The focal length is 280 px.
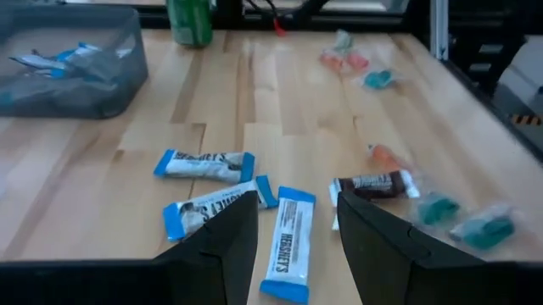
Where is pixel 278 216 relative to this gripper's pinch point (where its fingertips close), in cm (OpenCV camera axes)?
(-0.6, 3.1, 11.6)

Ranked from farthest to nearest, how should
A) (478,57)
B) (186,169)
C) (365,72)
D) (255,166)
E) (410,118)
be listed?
1. (478,57)
2. (365,72)
3. (410,118)
4. (255,166)
5. (186,169)

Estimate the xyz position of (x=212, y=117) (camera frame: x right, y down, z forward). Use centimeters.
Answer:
(-7.3, -4.5, 32.9)

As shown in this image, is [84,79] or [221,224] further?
[84,79]

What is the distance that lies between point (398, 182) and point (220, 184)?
6.40 inches

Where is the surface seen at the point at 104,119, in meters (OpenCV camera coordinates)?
(-0.198, -0.041, 0.319)

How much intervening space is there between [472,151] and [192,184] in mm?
300

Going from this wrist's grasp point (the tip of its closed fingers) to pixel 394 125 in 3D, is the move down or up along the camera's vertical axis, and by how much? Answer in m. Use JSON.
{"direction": "up", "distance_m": 0.054}

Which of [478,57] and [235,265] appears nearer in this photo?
[235,265]

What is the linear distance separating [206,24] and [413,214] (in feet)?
1.330

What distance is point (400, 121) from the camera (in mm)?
336

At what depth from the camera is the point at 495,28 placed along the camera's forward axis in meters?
0.530

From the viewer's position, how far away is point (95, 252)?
0.208m

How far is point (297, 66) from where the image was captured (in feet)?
1.387

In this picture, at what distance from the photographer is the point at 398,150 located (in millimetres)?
299

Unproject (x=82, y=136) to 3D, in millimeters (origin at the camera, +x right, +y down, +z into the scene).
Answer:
(-208, -20, 297)

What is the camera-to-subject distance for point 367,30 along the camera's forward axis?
529 millimetres

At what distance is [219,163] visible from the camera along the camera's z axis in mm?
257

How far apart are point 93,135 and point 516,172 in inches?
17.70

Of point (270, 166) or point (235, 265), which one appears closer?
point (235, 265)

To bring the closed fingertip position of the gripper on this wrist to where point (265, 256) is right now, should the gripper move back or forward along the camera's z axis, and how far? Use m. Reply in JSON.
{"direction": "forward", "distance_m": 0.101}

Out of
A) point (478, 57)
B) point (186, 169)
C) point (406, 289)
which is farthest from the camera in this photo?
point (478, 57)

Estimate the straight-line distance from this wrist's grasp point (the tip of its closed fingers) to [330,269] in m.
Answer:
0.120

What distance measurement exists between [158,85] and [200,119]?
9.9 centimetres

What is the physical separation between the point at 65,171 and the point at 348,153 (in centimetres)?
28.2

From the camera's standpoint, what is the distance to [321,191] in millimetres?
255

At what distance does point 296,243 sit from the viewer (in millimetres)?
209
